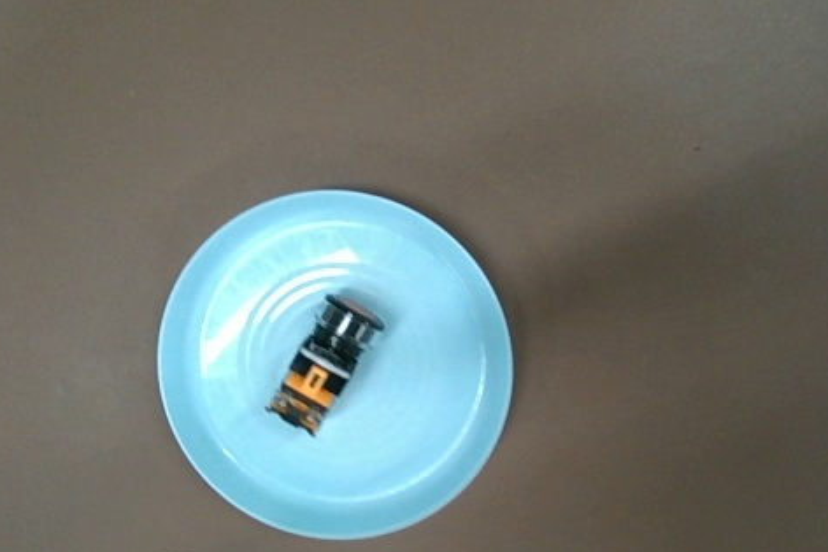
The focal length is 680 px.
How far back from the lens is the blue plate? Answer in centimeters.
37.1
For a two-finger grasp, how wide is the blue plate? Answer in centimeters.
18.4
